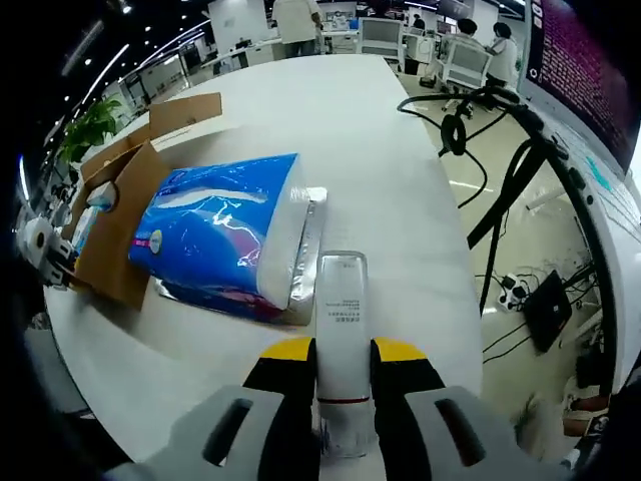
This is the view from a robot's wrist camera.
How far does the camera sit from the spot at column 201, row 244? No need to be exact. It's 4 in away.
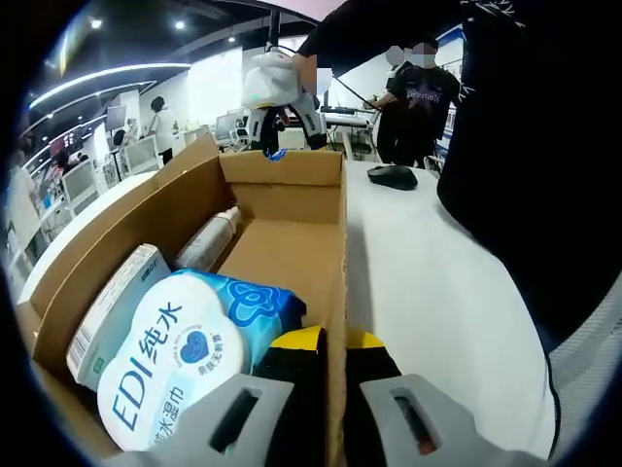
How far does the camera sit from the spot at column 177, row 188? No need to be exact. It's 6 in away.
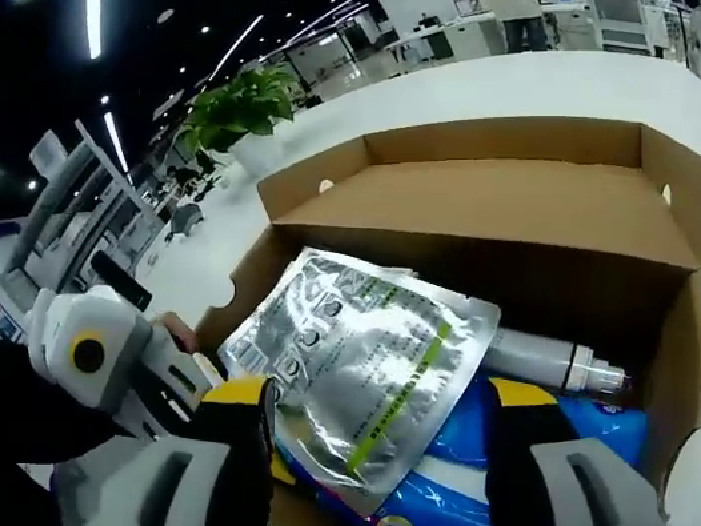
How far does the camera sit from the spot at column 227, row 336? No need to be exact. It's 8 in away.
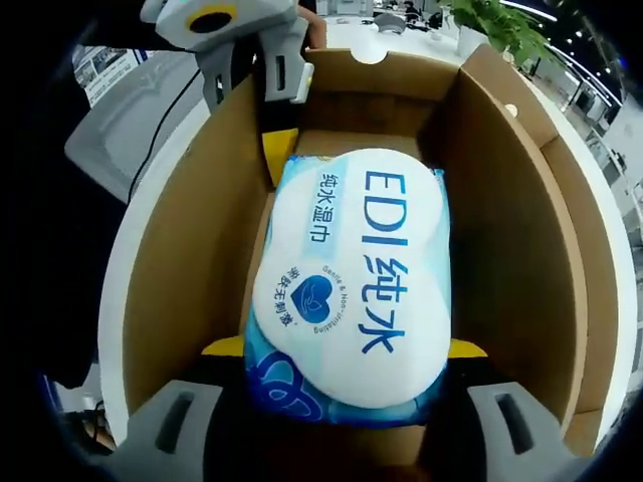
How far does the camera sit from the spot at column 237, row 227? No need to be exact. It's 5 in away.
